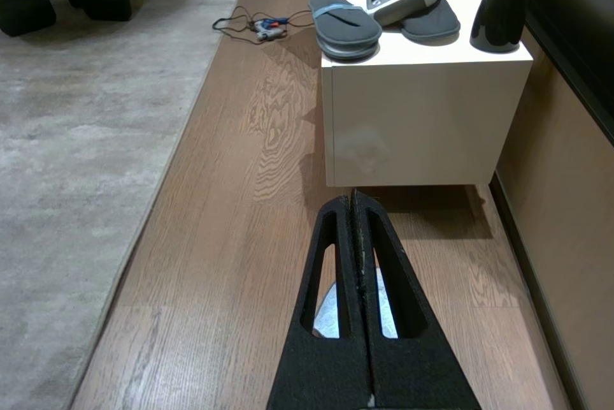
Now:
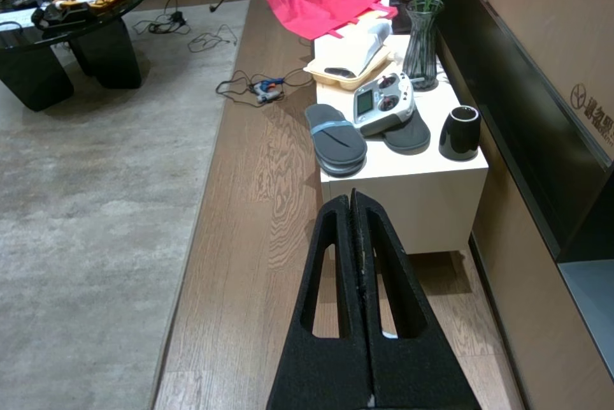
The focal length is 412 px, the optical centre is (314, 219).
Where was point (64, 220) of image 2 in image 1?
[24, 142]
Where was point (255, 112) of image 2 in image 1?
[253, 49]
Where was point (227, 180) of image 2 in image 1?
[215, 111]
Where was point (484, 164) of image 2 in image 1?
[527, 57]
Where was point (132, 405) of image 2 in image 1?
[71, 339]
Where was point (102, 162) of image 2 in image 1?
[77, 87]
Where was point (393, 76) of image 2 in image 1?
out of view
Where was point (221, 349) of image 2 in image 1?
[188, 284]
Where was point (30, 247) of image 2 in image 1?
out of view
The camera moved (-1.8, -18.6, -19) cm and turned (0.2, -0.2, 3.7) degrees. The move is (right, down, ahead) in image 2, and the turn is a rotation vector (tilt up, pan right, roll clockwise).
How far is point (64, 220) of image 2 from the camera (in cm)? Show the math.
In image 1: (24, 142)
Lens distortion: small
With the camera's turn undone = (24, 142) rotated by (-0.2, 0.2, -3.7) degrees = (22, 162)
Shift in y = 162 − 220 = -58 px
Pixels from centre = 162 − 219 = -57 px
Depth = (focal length × move down − pixels from centre × move ahead) / shift = (412 × (-18.6) − (-57) × (-19)) / (-58) = (-7663.2 − 1083) / (-58) = -8746.2 / (-58) = 150.8 cm
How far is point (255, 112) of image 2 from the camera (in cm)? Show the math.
In image 1: (253, 49)
Lens distortion: small
With the camera's turn undone = (253, 49) rotated by (-0.2, 0.2, -3.7) degrees = (244, 55)
Shift in y = 55 − 112 = -57 px
Pixels from centre = 55 − 219 = -164 px
Depth = (focal length × move down − pixels from centre × move ahead) / shift = (412 × (-18.6) − (-164) × (-19)) / (-57) = (-7663.2 − 3116) / (-57) = -10779.2 / (-57) = 189.1 cm
